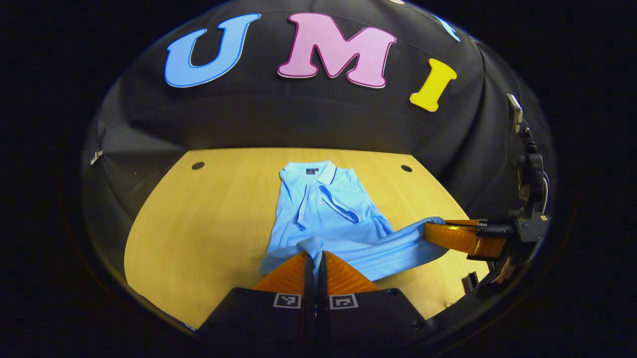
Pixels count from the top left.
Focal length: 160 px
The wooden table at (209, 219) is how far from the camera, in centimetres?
Approximately 30.2 cm

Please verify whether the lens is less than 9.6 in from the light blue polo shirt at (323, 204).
No

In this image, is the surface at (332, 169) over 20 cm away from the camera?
Yes

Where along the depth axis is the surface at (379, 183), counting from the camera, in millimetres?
Approximately 489 mm

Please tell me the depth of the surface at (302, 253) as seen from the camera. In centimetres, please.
Approximately 12.7 cm

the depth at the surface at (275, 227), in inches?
Approximately 12.3 in

